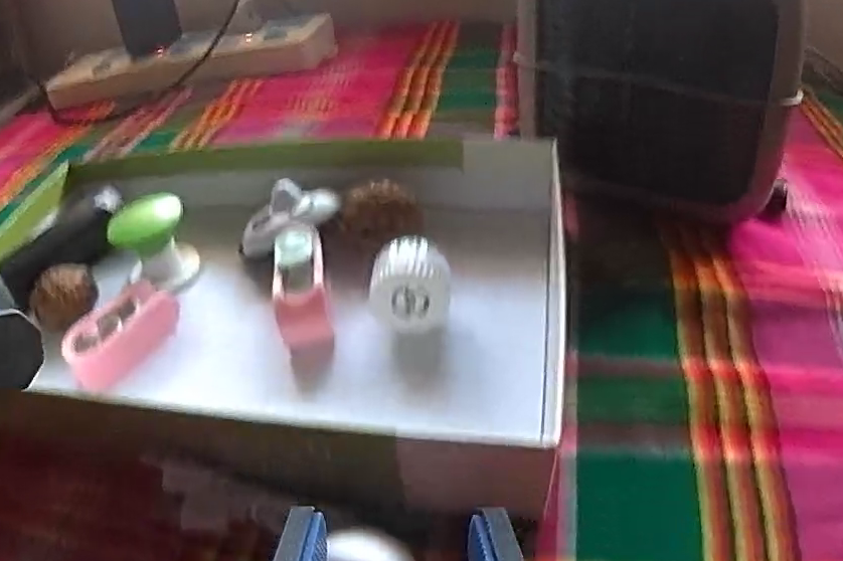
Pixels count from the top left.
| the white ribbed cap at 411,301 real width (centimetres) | 2.6 |
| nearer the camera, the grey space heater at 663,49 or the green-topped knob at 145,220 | grey space heater |
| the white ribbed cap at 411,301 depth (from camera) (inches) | 8.0 |
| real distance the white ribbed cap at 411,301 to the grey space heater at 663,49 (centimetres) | 13.6 |
